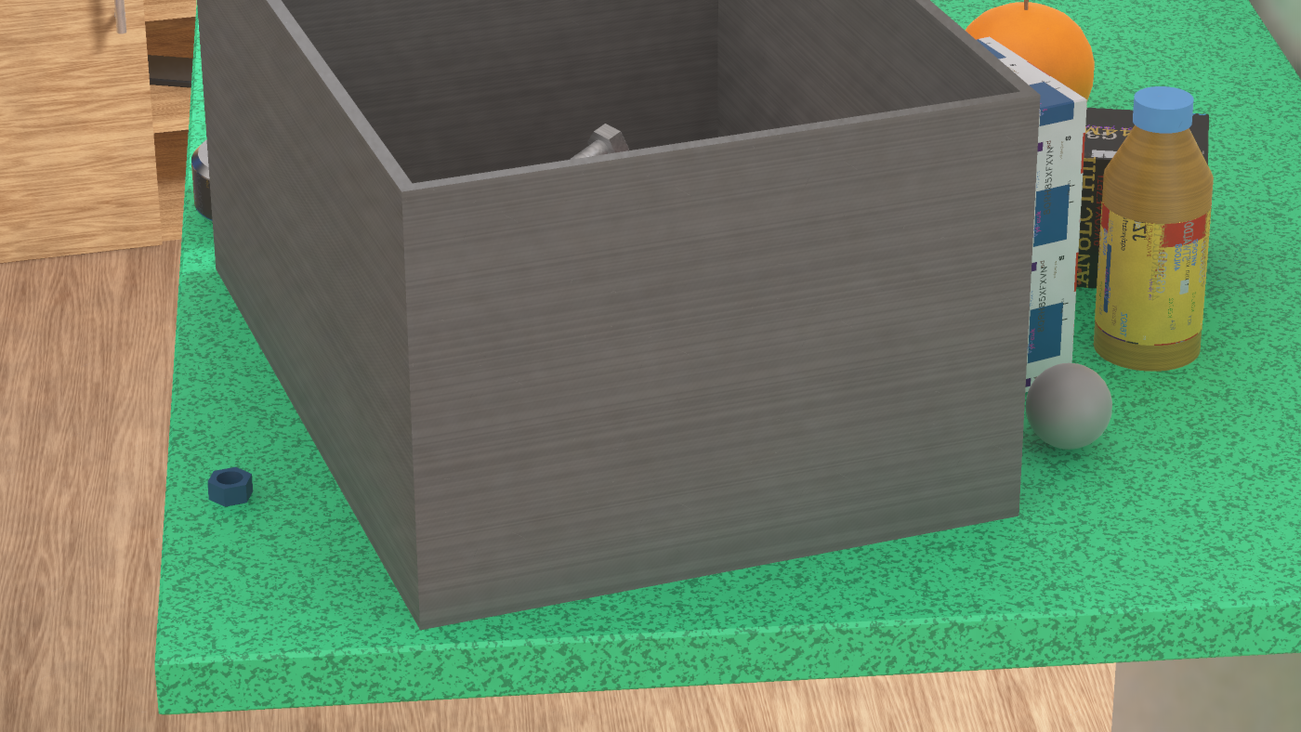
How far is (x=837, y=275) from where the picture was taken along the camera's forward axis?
1579mm

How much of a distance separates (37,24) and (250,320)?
2.062m

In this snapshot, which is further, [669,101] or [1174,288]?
[669,101]

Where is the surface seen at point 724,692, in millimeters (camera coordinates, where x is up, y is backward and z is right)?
(-296, -3154, 67)

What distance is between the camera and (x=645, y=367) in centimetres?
156.5

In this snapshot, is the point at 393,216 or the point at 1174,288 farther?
the point at 1174,288

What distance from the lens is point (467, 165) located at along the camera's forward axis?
6.357ft

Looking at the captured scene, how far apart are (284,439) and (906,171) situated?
0.370m

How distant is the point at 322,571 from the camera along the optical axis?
1.633 metres

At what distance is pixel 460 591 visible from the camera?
5.198 feet

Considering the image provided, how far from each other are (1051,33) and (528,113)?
12.62 inches

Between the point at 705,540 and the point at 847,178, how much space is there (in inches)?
7.34

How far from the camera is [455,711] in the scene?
3129 mm

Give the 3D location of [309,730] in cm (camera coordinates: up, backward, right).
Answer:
(-32.5, -310.3, -30.4)

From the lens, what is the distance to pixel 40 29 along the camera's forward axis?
3831 mm

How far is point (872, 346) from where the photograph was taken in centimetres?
160.2
